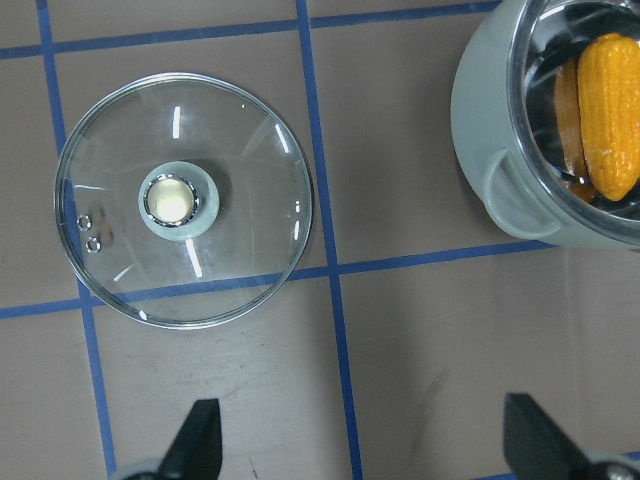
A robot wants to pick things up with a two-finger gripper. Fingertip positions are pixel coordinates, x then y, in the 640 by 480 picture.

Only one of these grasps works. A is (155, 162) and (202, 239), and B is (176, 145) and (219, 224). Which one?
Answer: A

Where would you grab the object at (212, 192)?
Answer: [[151, 162], [205, 239]]

